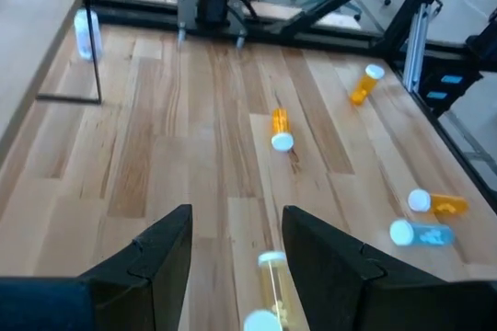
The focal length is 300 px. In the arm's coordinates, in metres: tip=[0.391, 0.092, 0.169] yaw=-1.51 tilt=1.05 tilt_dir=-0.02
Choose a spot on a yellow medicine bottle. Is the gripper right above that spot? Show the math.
Yellow medicine bottle: pixel (282, 141)
Going straight down, the gripper lands at: (197, 329)
Gap right in the picture: about 0.097 m
Gap up in the picture: about 0.217 m
Picture right, in the arm's axes = (cos(yaw), sin(yaw)) = (cos(-1.51), sin(-1.51)) = (0.061, -0.998)
Picture up, in the arm's axes = (-sin(yaw), cos(yaw)) = (0.998, 0.061)
Move = gap right * picture right + gap up * picture up = 0.097 * (0.061, -0.998) + 0.217 * (0.998, 0.061) = (0.222, -0.084) m
Goal = tip + move = (0.391, 0.092) + (0.222, -0.084) = (0.613, 0.008) m
Length of the move = sqrt(0.222^2 + (-0.084)^2) = 0.237 m
Lined up (within 0.02 m)? 0.237 >= 0.02, so no
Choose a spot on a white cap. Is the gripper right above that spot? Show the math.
White cap: pixel (419, 198)
Going straight down, the gripper lands at: (197, 329)
Gap right in the picture: about 0.258 m
Gap up in the picture: about 0.147 m
Picture right, in the arm's axes = (cos(yaw), sin(yaw)) = (cos(-1.51), sin(-1.51)) = (0.061, -0.998)
Picture up, in the arm's axes = (-sin(yaw), cos(yaw)) = (0.998, 0.061)
Move = gap right * picture right + gap up * picture up = 0.258 * (0.061, -0.998) + 0.147 * (0.998, 0.061) = (0.162, -0.249) m
Goal = tip + move = (0.391, 0.092) + (0.162, -0.249) = (0.553, -0.157) m
Length of the move = sqrt(0.162^2 + (-0.249)^2) = 0.297 m
Lined up (within 0.02 m)? 0.297 >= 0.02, so no
